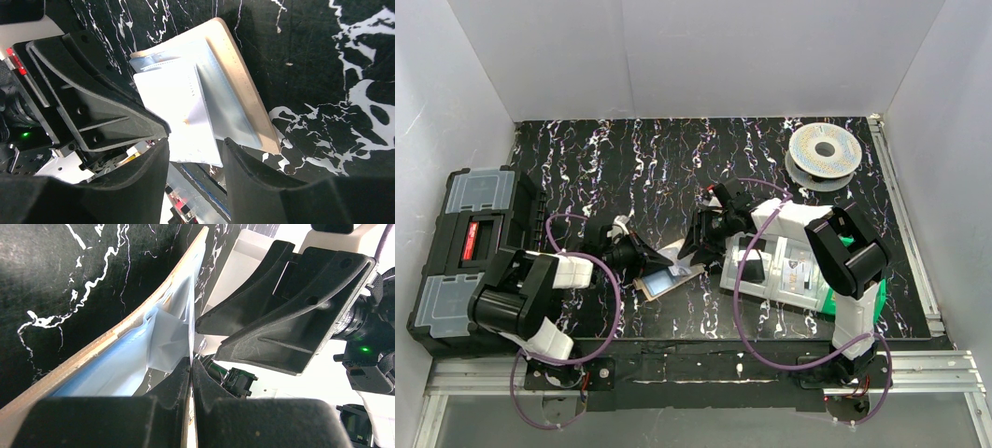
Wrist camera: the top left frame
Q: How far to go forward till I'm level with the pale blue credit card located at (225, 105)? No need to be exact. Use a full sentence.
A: The approach-axis offset between the TCP and the pale blue credit card located at (225, 105) is 2 centimeters.
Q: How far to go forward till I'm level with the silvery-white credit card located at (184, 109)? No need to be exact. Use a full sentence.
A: The approach-axis offset between the TCP and the silvery-white credit card located at (184, 109) is 2 centimeters.
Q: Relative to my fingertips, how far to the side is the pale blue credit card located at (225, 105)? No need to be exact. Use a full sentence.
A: Taken left-right from the claw, the pale blue credit card located at (225, 105) is located 2 centimeters to the right.
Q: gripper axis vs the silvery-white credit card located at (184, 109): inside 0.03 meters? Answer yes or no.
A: Yes
